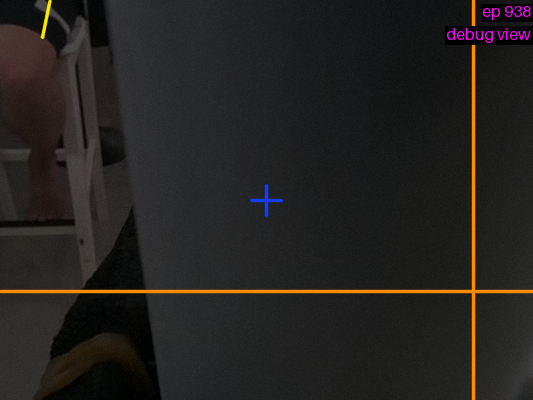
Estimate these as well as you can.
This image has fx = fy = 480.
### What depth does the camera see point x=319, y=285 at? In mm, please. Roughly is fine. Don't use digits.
Fifty-two millimetres.

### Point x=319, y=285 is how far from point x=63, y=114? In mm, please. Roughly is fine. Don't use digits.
Nine hundred twenty-four millimetres.

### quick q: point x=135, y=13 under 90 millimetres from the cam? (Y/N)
Y.

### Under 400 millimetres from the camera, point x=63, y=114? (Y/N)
N.

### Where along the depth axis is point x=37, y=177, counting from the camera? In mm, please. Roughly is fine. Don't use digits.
Nine hundred ninety-three millimetres.

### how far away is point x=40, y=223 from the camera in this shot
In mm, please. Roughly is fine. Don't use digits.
One thousand forty millimetres.

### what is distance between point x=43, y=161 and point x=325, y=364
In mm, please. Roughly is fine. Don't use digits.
One thousand twenty millimetres.

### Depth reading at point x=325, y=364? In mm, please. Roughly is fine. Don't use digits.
Fifty-five millimetres.

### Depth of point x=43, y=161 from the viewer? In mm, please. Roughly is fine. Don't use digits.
Nine hundred fifty-seven millimetres.

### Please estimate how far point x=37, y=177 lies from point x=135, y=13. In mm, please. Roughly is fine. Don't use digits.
One thousand fifty-nine millimetres.

